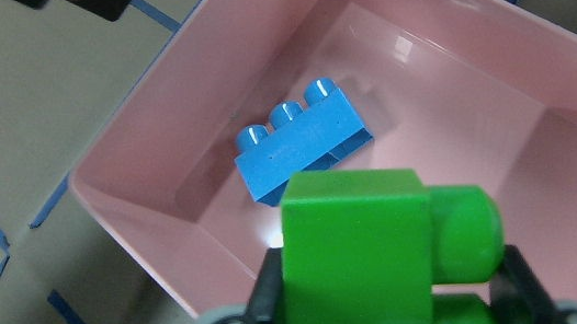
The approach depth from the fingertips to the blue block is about 0.21 metres.
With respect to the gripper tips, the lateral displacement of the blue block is 0.04 metres to the left.
